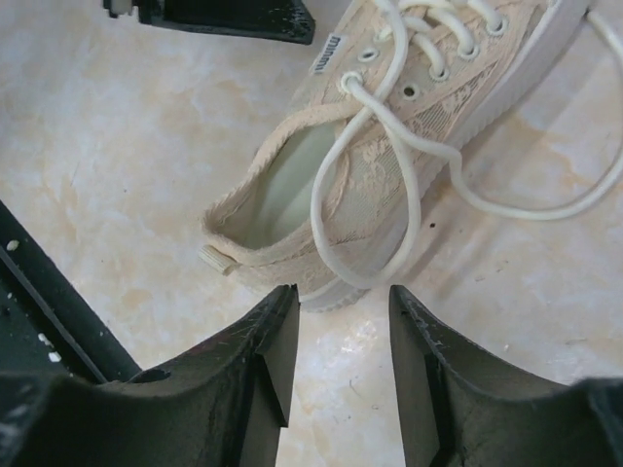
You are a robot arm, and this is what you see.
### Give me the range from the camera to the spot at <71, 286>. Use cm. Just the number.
31.7

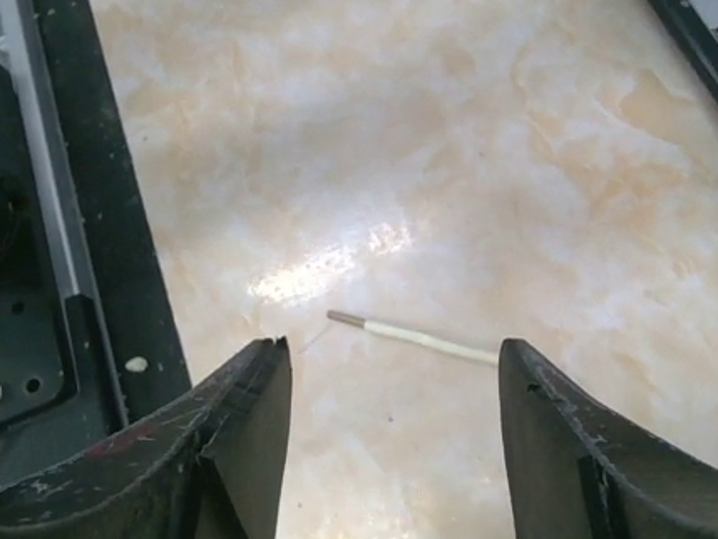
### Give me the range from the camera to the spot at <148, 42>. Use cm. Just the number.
39.8

